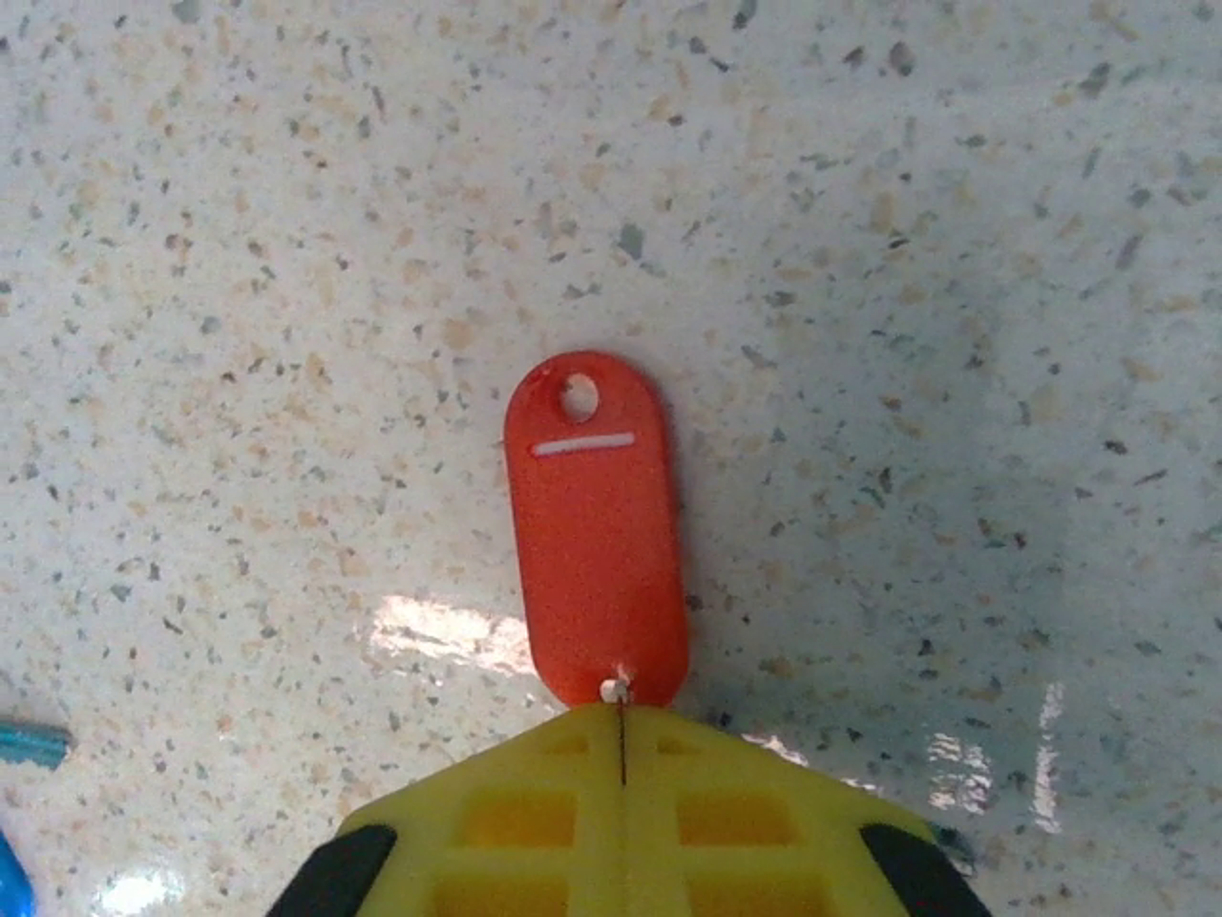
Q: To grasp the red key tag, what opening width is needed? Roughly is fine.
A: roughly 2 cm
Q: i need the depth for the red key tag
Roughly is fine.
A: roughly 10 cm
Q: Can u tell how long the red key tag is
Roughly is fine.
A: roughly 4 cm
